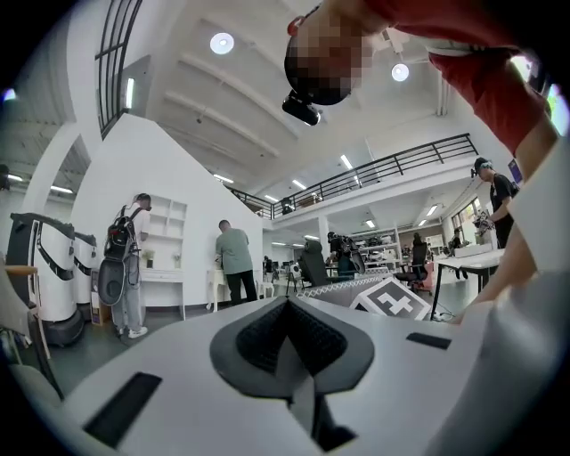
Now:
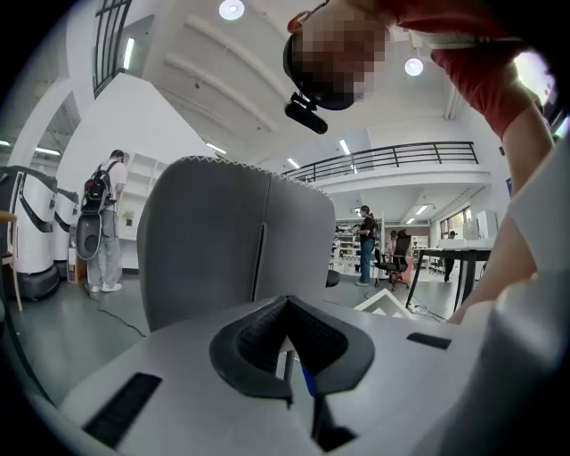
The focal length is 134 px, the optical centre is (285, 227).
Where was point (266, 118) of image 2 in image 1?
[268, 144]
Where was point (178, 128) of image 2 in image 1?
[188, 166]
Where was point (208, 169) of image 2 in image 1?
moved
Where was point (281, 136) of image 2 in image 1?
[284, 160]
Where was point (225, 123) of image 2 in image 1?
[230, 154]
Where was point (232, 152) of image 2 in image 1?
[239, 181]
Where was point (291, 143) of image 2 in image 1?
[295, 166]
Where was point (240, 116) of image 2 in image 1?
[242, 146]
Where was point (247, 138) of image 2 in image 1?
[251, 166]
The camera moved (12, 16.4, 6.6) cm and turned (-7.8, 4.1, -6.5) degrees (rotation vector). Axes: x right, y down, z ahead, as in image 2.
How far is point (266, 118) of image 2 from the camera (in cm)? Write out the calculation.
Same point in image 1: (268, 144)
Lens distortion: too large to triangulate
Depth ≈ 435.4 cm
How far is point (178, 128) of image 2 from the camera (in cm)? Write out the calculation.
Same point in image 1: (188, 166)
Lens distortion: too large to triangulate
Depth ≈ 179.9 cm
